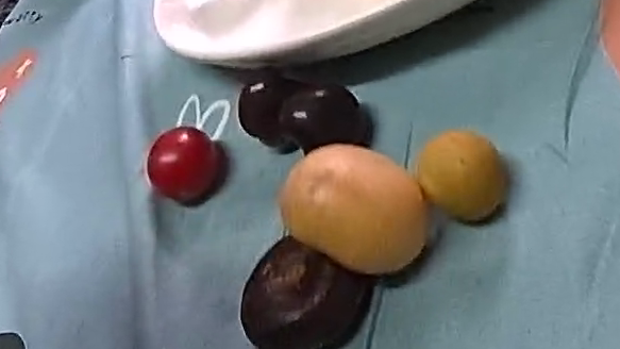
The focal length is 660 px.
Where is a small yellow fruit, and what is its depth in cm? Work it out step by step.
Position in the image: (463, 176)
Opposite edges: (424, 145), (502, 201)
Apparent size = sqrt((502 - 424)^2 + (201 - 145)^2) = 96 px
Physical size: about 2.9 cm
Distance = focal length * physical size / apparent size = 660 * 2.9 / 96 = 19.9 cm
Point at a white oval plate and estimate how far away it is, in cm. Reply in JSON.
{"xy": [303, 13], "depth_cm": 29.2}
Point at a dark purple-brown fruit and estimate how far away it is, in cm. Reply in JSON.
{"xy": [303, 305], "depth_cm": 19.3}
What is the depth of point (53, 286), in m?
0.288
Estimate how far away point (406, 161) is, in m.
0.224
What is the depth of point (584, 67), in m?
0.209
